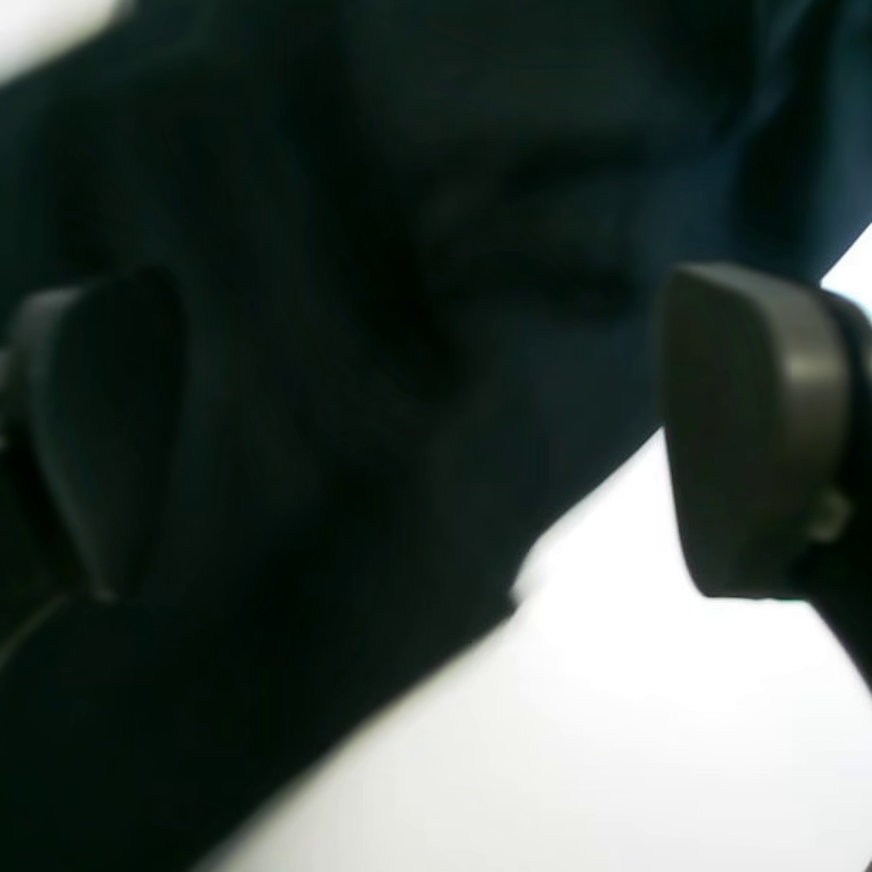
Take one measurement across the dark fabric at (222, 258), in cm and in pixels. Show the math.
Physical size ≈ 16.7 cm
Endpoints: (81, 48), (476, 637)
Apparent size = √((476 − 81)² + (637 − 48)²) = 709 px
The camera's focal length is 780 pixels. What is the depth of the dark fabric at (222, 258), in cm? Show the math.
Depth = focal length × physical size / apparent size = 780 × 16.7 / 709 = 18.4 cm
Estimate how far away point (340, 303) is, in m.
0.17
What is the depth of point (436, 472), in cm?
18.9
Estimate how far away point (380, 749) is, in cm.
18.4
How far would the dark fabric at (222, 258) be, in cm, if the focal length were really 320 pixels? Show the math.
Depth = focal length × physical size / apparent size = 320 × 16.7 / 709 = 7.5 cm
